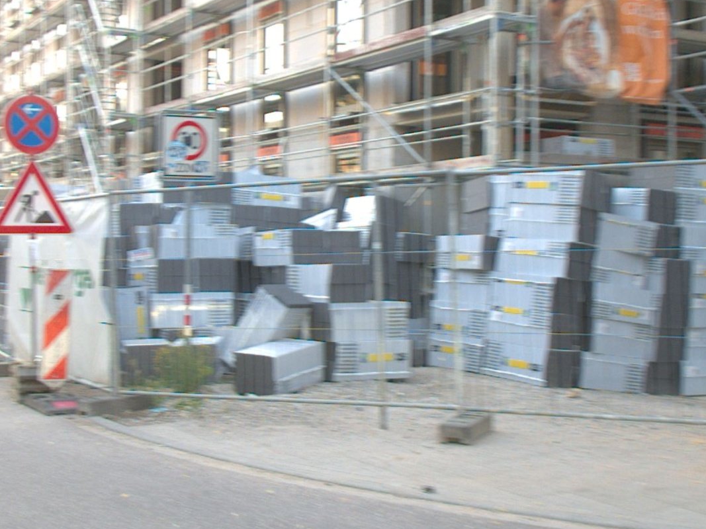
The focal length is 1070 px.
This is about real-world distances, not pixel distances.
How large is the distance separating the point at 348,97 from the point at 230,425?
40.0 ft

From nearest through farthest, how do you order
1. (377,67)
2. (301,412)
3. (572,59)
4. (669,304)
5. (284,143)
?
(301,412) → (669,304) → (572,59) → (377,67) → (284,143)

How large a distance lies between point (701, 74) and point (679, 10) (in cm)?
116

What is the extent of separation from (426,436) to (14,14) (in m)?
37.3

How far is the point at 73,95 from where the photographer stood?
116 ft

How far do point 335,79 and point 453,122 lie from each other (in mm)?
2443

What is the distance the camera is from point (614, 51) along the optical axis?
52.9 feet

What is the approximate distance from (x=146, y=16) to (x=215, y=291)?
18.6m

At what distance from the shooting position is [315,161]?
21.4 m

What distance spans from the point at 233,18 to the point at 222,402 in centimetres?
1415

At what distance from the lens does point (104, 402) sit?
10.2 m

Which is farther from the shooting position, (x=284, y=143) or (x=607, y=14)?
(x=284, y=143)

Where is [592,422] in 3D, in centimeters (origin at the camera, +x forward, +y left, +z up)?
(988, -219, -138)

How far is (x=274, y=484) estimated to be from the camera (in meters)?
7.59

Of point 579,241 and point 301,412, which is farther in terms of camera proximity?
point 579,241

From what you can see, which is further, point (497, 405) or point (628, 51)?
point (628, 51)

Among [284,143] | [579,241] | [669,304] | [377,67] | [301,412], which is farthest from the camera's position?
[284,143]

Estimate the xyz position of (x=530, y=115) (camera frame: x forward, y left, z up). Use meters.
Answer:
(15.01, -2.49, 1.99)

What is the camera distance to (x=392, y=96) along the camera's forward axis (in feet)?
62.8

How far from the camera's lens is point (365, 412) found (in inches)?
413

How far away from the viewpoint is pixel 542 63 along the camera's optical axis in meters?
15.4

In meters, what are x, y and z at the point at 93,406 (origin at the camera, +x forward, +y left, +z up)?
(11.29, 2.75, -1.44)

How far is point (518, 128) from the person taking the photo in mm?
17606
